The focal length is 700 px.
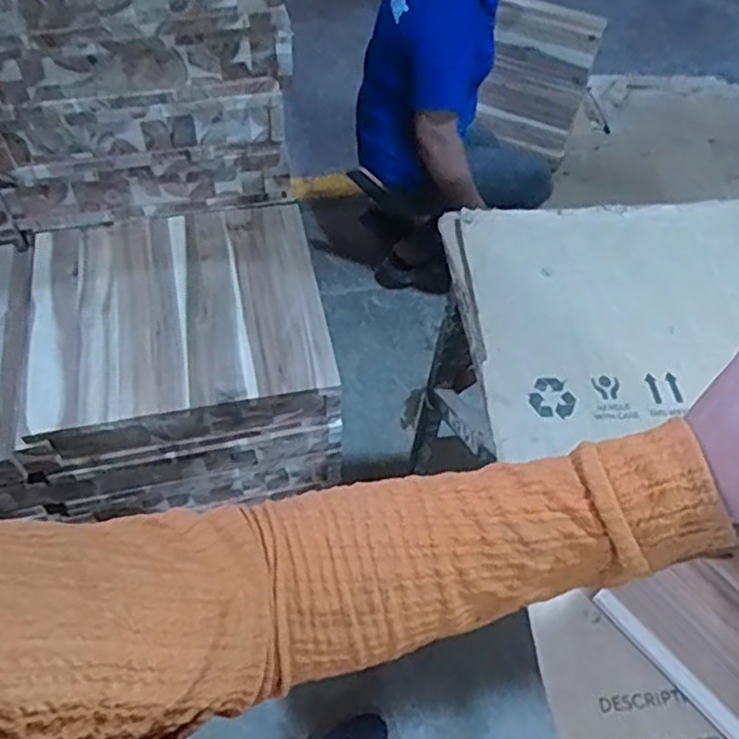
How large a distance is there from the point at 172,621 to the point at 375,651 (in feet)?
0.34

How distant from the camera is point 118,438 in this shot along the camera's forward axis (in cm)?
89.9

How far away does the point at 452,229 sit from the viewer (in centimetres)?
82.1

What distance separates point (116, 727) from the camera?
0.26m

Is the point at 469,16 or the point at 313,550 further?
the point at 469,16

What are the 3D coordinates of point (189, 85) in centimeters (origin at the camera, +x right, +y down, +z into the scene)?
(-23.5, -37.2, 89.6)

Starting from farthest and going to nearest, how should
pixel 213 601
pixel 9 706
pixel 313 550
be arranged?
pixel 313 550, pixel 213 601, pixel 9 706

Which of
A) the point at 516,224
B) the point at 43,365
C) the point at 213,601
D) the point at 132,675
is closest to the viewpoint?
the point at 132,675

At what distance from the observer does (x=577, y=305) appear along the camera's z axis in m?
0.77

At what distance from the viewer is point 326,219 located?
75.09 inches

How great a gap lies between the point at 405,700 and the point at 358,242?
42.35 inches

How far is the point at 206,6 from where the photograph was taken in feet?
2.67

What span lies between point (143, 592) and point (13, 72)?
765 mm

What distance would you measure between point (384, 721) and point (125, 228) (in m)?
0.94

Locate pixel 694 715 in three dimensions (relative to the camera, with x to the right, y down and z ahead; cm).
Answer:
(25.1, 26.5, 55.7)

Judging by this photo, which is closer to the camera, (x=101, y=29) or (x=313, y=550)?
(x=313, y=550)

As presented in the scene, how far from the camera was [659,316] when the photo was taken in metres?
0.77

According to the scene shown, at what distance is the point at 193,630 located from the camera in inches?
11.36

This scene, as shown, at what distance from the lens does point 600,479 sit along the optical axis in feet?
1.02

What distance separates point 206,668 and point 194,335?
689mm

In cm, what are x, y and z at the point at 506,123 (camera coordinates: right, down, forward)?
(36.6, -66.1, 183.0)

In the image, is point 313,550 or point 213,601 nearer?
point 213,601

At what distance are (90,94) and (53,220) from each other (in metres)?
0.22
